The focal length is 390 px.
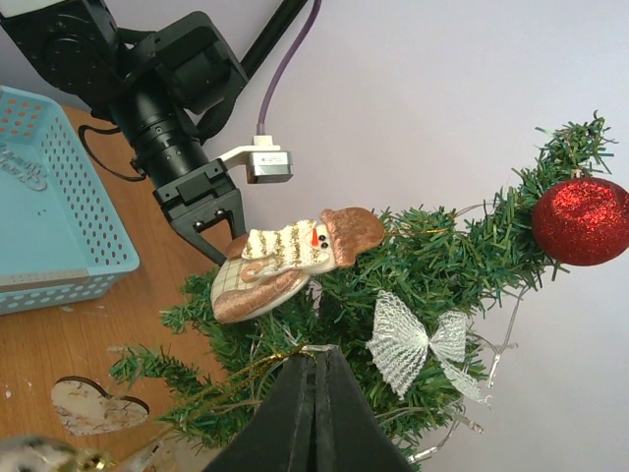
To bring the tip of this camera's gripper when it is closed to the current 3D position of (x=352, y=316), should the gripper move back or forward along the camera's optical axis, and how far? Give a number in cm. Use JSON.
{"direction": "forward", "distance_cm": 15.1}

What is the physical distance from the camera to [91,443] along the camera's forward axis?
370mm

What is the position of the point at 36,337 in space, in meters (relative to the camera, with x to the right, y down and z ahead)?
(-0.292, 0.109, 0.400)

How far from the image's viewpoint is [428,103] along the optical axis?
62.9cm

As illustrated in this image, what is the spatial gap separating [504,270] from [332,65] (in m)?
0.615

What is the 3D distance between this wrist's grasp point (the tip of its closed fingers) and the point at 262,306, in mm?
136

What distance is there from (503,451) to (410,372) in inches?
17.47

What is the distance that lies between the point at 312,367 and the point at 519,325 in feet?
1.774

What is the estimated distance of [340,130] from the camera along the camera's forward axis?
0.723 m

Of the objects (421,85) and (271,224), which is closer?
(421,85)

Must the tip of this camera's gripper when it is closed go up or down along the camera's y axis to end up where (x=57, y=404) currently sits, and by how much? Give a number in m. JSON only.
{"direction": "down", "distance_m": 0.103}

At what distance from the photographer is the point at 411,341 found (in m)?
0.230

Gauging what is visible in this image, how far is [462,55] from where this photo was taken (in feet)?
1.975

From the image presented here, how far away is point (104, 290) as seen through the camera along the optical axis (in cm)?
46.9

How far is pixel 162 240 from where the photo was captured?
626mm

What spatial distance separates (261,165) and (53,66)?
0.573 feet

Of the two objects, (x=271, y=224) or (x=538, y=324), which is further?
(x=271, y=224)

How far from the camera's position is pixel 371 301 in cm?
24.7

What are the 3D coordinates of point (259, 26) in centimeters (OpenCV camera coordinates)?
(-11.7, -44.8, 82.3)

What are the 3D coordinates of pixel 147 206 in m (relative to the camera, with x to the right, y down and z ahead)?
(-0.285, -0.048, 0.656)

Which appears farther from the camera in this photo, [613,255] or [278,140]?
[278,140]

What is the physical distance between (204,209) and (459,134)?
1.436 ft

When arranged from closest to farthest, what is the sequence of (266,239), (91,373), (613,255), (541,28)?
(613,255), (266,239), (91,373), (541,28)

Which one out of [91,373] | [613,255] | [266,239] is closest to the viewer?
[613,255]

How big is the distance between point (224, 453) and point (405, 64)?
0.705 metres

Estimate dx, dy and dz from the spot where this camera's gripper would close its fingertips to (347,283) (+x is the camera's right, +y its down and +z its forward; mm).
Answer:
(20, -1, 151)

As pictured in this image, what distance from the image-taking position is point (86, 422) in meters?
0.318
